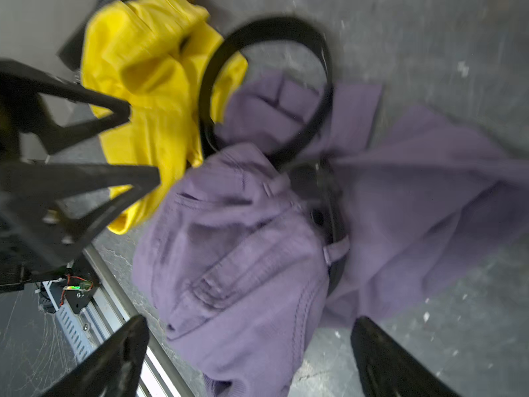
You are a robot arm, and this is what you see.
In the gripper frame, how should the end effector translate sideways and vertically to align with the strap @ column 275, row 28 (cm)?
3.0 cm to the right; 15.4 cm up
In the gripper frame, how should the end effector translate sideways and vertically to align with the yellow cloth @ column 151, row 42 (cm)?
14.8 cm to the left; 13.3 cm up
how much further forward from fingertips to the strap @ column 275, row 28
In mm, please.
350 mm
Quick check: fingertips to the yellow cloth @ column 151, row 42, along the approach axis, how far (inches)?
12.2 in
